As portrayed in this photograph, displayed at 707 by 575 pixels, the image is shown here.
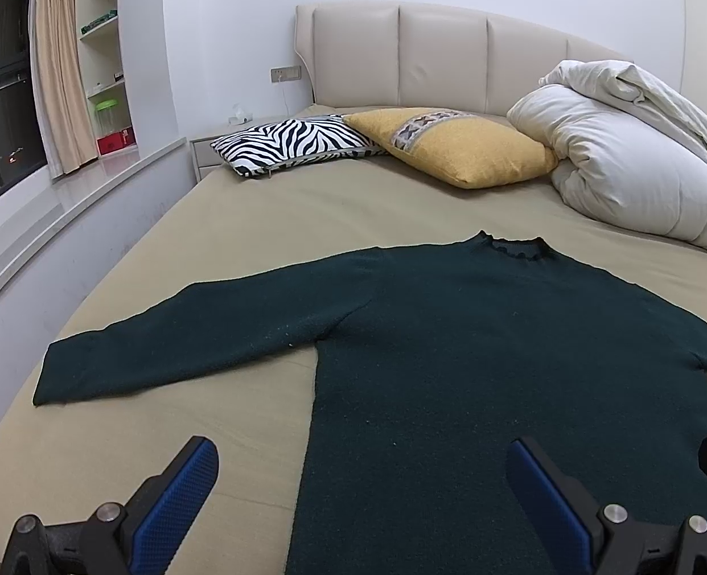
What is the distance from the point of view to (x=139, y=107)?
1.534 metres

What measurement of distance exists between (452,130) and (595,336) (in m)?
0.515

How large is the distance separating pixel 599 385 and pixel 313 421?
25.2 cm

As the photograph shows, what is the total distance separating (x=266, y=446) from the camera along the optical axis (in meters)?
0.232

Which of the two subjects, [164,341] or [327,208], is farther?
[327,208]

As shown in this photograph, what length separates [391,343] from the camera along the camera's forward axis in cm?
30.4

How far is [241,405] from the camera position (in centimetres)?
26.1

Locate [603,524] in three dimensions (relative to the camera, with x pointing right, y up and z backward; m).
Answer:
(0.063, -0.056, -0.054)

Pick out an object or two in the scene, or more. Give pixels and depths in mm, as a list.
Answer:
- bed (223, 238): 488 mm

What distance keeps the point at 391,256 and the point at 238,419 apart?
0.862 ft

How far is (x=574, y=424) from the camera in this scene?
0.214 meters

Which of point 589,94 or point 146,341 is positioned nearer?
point 146,341

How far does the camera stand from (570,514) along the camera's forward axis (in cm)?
6.1

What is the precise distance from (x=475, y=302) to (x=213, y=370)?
0.268m

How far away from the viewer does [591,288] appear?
0.381m

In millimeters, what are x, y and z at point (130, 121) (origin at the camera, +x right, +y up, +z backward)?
(-1365, 1082, -1661)

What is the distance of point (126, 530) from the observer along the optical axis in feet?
0.178

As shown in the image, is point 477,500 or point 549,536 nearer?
point 549,536
